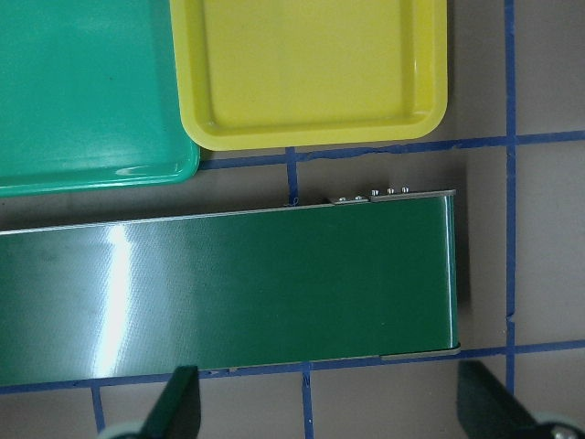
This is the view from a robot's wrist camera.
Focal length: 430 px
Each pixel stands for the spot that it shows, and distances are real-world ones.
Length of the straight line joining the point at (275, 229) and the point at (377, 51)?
About 21.3 cm
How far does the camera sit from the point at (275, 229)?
About 39.5 cm
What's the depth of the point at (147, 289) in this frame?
About 40.3 cm
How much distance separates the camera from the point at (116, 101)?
About 44.3 cm
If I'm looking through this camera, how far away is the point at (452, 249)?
About 40.1 cm
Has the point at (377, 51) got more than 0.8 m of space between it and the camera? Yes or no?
No
